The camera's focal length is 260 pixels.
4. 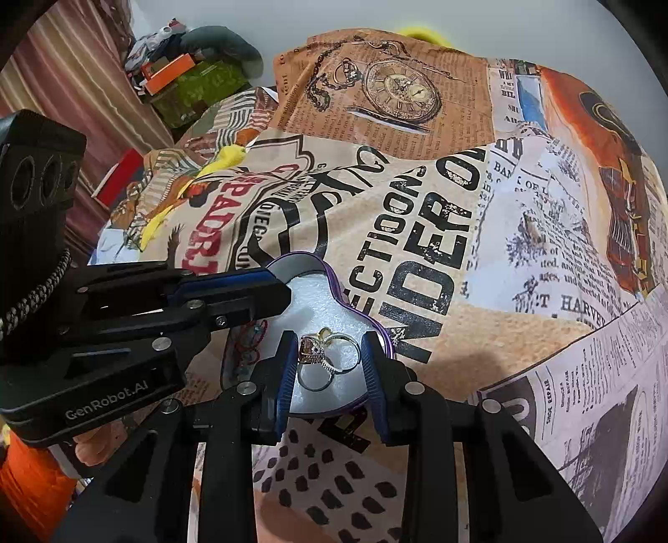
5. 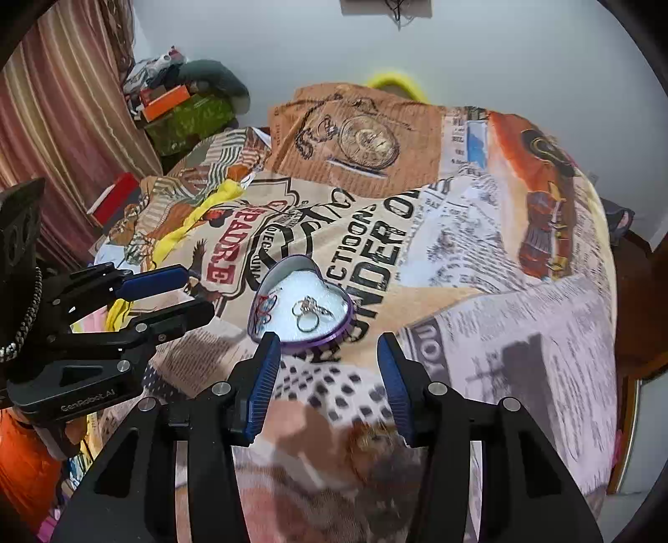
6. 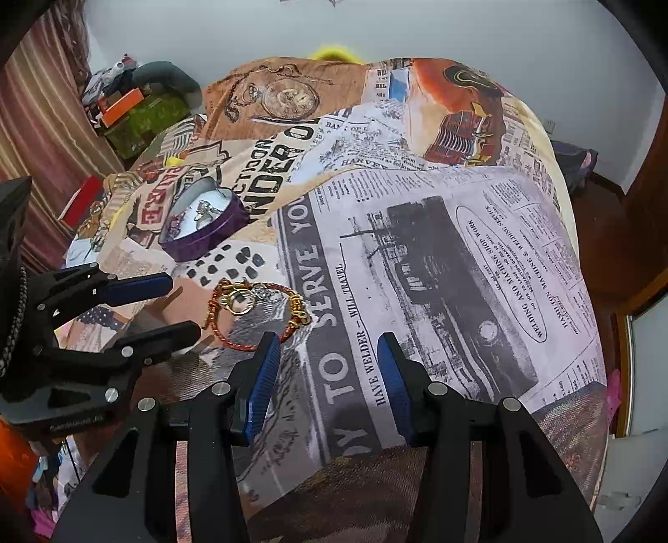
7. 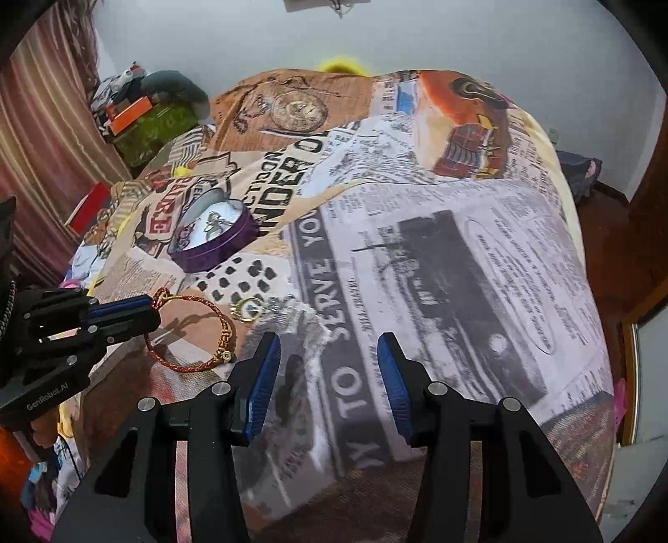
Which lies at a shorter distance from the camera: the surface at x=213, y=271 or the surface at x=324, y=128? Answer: Should be the surface at x=213, y=271.
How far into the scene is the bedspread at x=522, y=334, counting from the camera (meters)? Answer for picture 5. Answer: Around 0.184 m.
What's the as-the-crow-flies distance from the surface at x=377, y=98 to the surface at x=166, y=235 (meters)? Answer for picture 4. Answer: Roughly 0.345 m.
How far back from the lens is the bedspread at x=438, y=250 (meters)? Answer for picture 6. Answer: The bedspread at x=438, y=250 sits about 0.182 m away.
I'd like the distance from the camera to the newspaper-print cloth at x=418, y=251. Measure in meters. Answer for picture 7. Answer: 0.189 m.
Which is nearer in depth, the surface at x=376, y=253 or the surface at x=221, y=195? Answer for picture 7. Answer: That's the surface at x=376, y=253.
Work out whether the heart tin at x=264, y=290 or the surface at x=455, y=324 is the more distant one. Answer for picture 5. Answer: I'd go with the heart tin at x=264, y=290.
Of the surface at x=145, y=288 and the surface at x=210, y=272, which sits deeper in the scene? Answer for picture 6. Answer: The surface at x=210, y=272 lies farther out.
